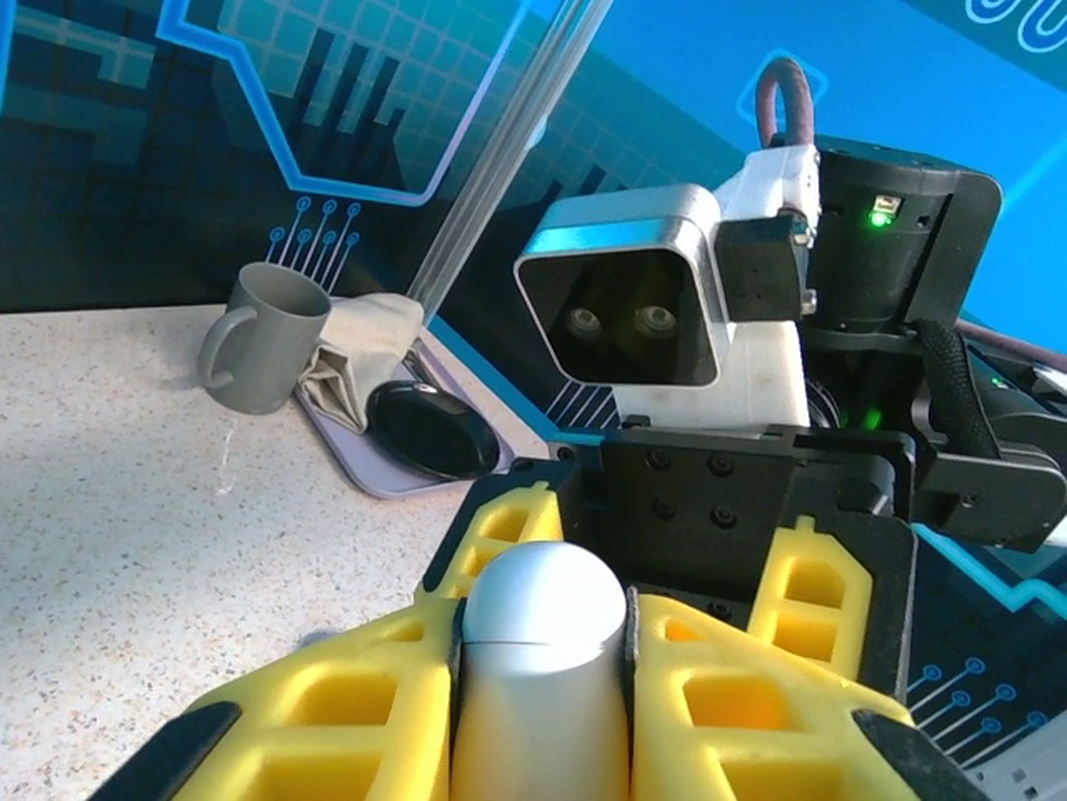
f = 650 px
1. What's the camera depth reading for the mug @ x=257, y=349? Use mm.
545 mm
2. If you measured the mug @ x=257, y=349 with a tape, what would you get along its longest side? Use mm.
132 mm
